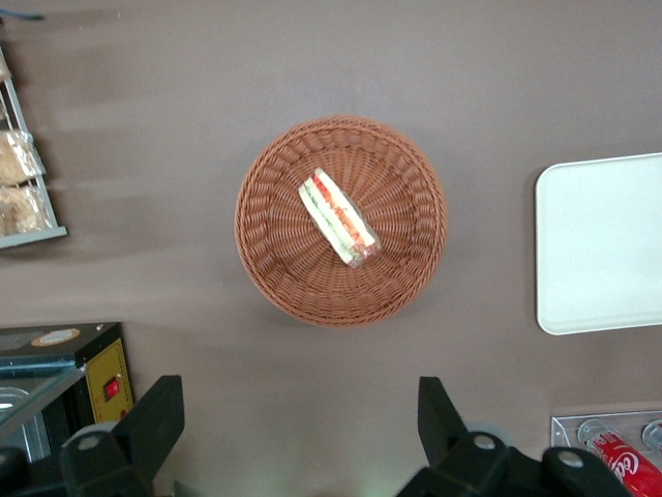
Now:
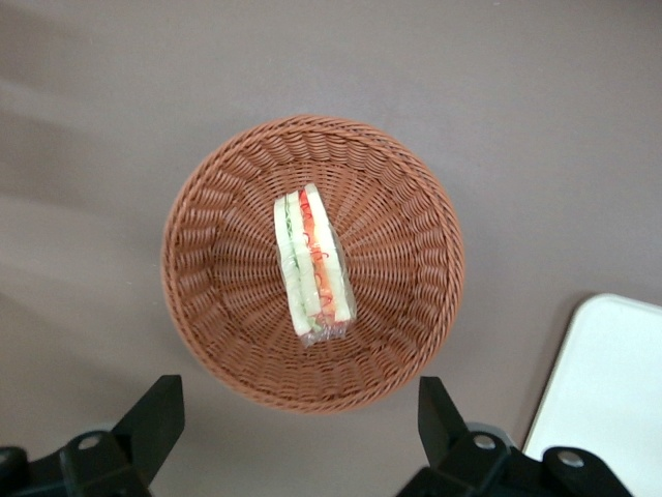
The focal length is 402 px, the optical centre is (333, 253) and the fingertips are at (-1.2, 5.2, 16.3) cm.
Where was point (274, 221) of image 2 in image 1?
[303, 202]
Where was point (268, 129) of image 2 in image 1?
[277, 144]
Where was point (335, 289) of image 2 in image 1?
[359, 227]
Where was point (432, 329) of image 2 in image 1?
[435, 234]
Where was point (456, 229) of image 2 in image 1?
[425, 160]
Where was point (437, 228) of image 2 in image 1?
[412, 165]
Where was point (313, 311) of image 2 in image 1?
[350, 244]
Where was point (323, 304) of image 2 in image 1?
[355, 239]
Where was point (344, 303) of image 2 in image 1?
[368, 234]
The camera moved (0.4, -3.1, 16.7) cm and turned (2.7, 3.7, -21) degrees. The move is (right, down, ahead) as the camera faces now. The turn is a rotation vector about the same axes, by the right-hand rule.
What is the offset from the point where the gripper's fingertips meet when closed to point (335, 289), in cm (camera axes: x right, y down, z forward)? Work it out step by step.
Same point in image 1: (359, 227)
Lens distortion: small
Corrected for the turn = (359, 227) rotated by (-2.7, -3.7, 21) degrees = (338, 252)
Disparity in y = 252 - 289 = -37 px
Pixels from centre = 252 - 253 = -1 px
Depth = (focal length * move down - pixels from centre * move ahead) / disparity = (402 * (-3.1) - (-1) * 16.7) / (-37) = (-1246.2 - (-16.7)) / (-37) = -1229.5 / (-37) = 33.2 cm
Right of the camera = (x - centre x) * depth / focal length = (335 - 333) * 33.2 / 402 = 0.2 cm
Down from the camera = (y - centre y) * depth / focal length = (289 - 253) * 33.2 / 402 = 3.0 cm
From the fingertips = (right, down, depth) - fingertips = (0.2, 3.0, 33.2) - (-1.2, 5.2, 16.3) = (1.4, -2.2, 16.9) cm
Between the fingers? no
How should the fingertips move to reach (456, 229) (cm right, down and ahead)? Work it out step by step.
Same point in image 1: (425, 160)
Lens distortion: small
Corrected for the turn = (425, 160) rotated by (-2.7, -3.7, 21) degrees = (421, 214)
Disparity in x = 421 - 456 = -35 px
Pixels from centre = 421 - 333 = 88 px
Depth = (focal length * move right - pixels from centre * move ahead) / disparity = (402 * 0.4 - 88 * 16.7) / (-35) = (160.8 - 1469.6) / (-35) = -1308.8 / (-35) = 37.4 cm
Right of the camera = (x - centre x) * depth / focal length = (456 - 333) * 37.4 / 402 = 11.4 cm
Down from the camera = (y - centre y) * depth / focal length = (229 - 253) * 37.4 / 402 = -2.2 cm
From the fingertips = (right, down, depth) - fingertips = (11.4, -2.2, 37.4) - (-1.2, 5.2, 16.3) = (12.6, -7.4, 21.1) cm
Between the fingers? no
